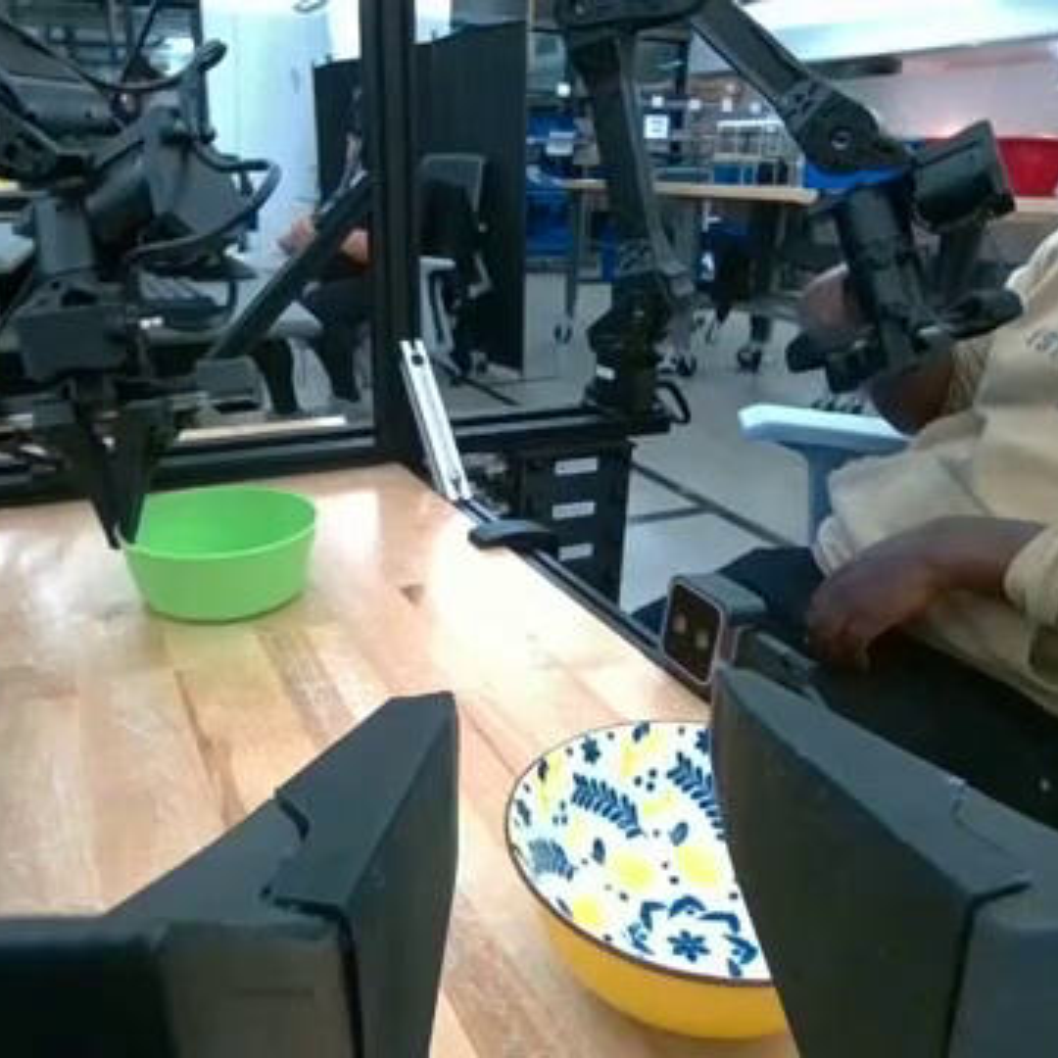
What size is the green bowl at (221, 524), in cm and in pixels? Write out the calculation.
Physical size ≈ 10.1 cm
Edges: (124, 555), (310, 555)
Size in the image = 310 - 124 = 186 px
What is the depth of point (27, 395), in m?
0.54
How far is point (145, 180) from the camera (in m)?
0.50
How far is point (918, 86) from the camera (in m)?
3.83
